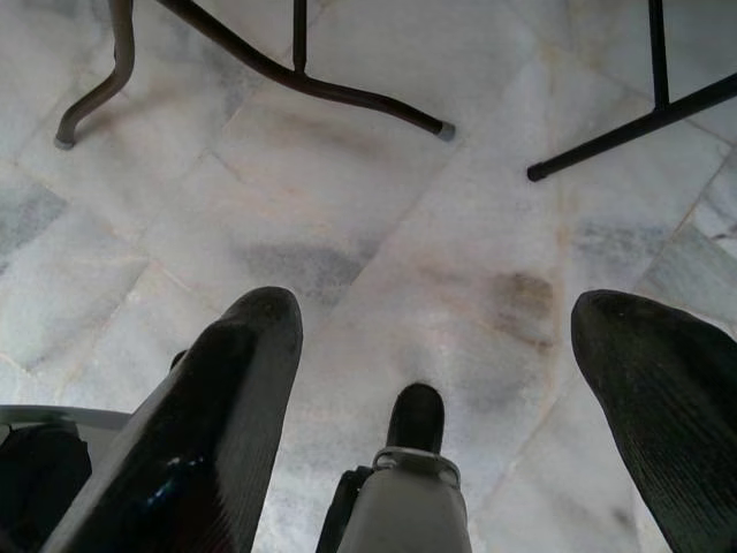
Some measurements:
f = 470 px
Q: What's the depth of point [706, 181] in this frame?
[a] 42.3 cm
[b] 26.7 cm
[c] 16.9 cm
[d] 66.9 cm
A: d
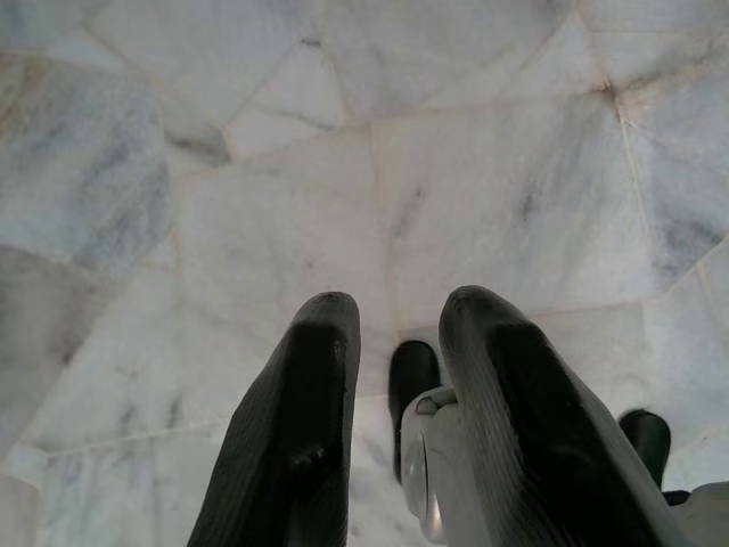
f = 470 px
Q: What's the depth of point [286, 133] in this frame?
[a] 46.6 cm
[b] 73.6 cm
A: b
